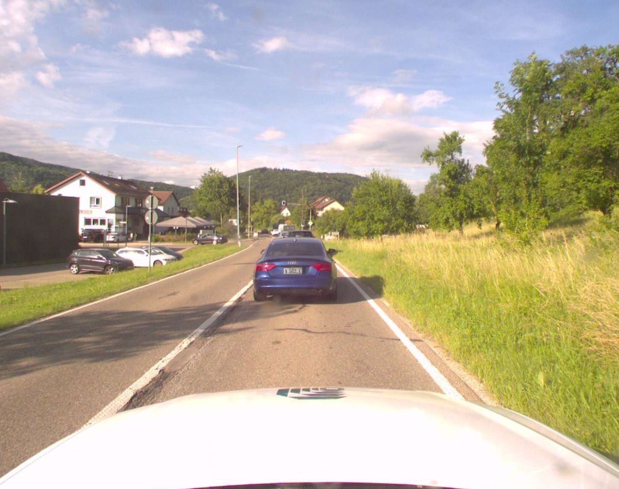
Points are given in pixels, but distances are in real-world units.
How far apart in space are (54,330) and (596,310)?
767 cm

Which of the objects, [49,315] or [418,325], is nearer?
[418,325]

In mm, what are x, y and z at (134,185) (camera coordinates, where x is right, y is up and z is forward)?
(-32711, 11019, 76930)

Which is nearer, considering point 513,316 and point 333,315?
point 513,316

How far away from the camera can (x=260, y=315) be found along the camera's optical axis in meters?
7.69

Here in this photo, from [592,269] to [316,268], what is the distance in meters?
4.77

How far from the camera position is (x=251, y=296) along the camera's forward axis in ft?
31.8

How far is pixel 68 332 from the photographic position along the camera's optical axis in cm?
653

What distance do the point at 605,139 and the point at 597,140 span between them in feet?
1.55

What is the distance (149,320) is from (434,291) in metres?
5.90

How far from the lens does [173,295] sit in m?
10.1

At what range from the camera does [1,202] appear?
31689 mm

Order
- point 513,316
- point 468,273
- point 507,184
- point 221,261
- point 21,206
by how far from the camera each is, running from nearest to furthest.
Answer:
1. point 513,316
2. point 468,273
3. point 507,184
4. point 221,261
5. point 21,206

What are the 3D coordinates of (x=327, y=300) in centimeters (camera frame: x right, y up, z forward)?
(36, -112, 863)

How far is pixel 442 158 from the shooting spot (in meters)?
30.8

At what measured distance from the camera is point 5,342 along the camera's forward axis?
587cm

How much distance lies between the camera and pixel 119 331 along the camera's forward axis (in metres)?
6.44

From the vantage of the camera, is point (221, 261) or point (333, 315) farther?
point (221, 261)

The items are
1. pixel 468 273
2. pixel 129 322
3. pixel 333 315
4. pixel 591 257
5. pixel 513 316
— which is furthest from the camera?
pixel 468 273

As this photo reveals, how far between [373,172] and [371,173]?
341 millimetres

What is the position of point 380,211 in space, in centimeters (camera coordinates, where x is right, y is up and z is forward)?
(619, 292, 3637)

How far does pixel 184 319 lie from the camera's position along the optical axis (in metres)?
7.22

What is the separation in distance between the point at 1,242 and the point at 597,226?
124 feet
